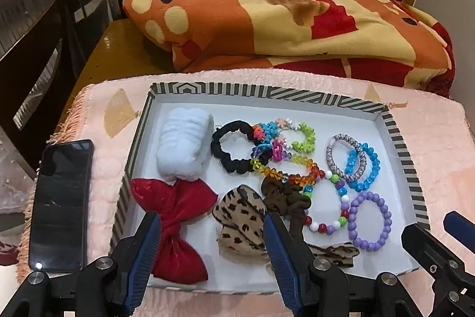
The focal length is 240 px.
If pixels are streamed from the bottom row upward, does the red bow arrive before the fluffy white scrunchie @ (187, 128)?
yes
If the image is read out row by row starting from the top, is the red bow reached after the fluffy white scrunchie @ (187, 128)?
yes
